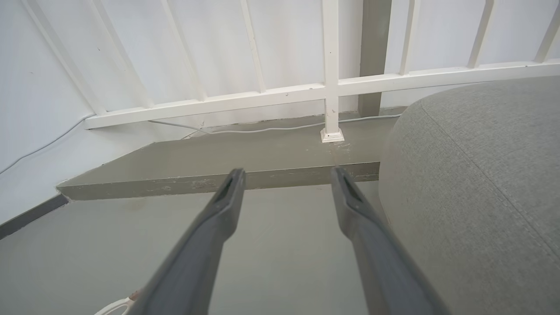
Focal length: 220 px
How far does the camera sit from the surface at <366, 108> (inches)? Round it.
33
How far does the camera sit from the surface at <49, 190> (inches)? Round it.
29
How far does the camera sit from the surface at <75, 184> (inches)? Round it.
29
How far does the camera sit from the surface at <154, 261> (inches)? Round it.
21
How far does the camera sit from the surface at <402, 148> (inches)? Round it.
13
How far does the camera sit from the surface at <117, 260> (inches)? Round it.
22
